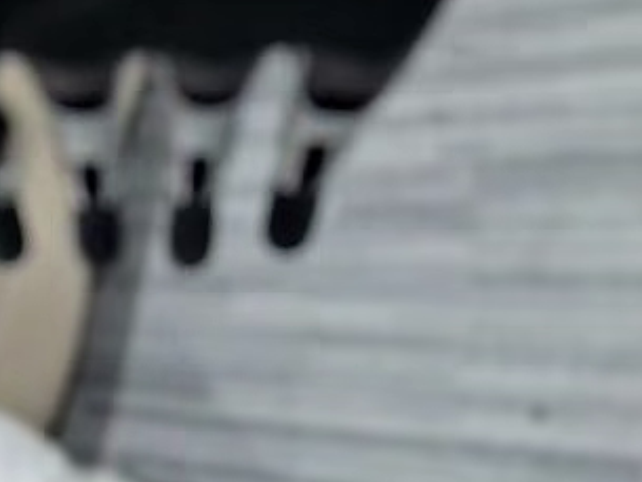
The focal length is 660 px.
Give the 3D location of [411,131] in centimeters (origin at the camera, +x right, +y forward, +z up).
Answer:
(8.1, 71.1, 10.1)

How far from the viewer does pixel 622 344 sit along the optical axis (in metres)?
0.589

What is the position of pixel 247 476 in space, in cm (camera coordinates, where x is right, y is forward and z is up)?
(-6.0, 56.3, -20.5)

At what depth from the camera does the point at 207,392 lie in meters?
0.605

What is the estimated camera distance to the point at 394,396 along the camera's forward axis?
0.584 metres

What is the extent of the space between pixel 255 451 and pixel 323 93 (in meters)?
0.508

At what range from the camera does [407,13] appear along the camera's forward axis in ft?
0.298

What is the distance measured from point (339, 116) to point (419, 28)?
31 mm

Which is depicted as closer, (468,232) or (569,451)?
(569,451)

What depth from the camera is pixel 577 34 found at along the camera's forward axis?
0.734 m

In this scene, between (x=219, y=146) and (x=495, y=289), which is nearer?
(x=219, y=146)

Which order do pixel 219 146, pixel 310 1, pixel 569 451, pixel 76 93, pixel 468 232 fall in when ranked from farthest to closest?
pixel 468 232
pixel 569 451
pixel 219 146
pixel 76 93
pixel 310 1

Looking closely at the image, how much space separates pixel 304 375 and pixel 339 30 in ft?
1.748

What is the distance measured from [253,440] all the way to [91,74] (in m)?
0.517

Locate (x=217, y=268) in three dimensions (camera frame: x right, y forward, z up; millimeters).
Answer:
(-101, 668, -25)

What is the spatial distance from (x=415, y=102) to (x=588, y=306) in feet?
0.839

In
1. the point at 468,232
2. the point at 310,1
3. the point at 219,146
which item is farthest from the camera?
the point at 468,232

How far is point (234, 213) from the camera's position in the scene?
696mm

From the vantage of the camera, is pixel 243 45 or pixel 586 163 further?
pixel 586 163

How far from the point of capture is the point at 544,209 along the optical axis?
65.4 centimetres

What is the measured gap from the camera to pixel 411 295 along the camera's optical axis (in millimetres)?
627

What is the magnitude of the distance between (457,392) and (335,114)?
494mm

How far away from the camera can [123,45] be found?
0.288 ft
